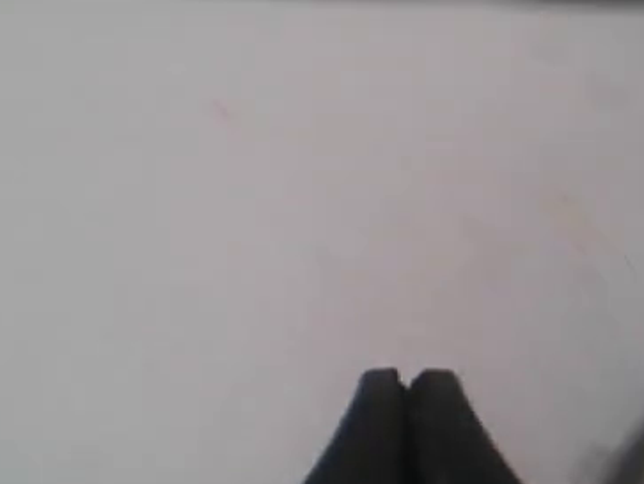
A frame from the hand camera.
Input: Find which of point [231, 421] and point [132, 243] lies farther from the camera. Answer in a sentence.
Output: Point [132, 243] lies farther out.
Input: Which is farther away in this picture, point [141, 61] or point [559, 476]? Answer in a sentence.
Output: Point [141, 61] is deeper.
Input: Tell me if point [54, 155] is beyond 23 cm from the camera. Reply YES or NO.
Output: YES
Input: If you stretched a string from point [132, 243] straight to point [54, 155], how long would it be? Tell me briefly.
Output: 8.9 cm or so.
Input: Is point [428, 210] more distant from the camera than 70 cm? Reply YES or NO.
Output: NO
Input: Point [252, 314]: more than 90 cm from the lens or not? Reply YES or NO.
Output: NO
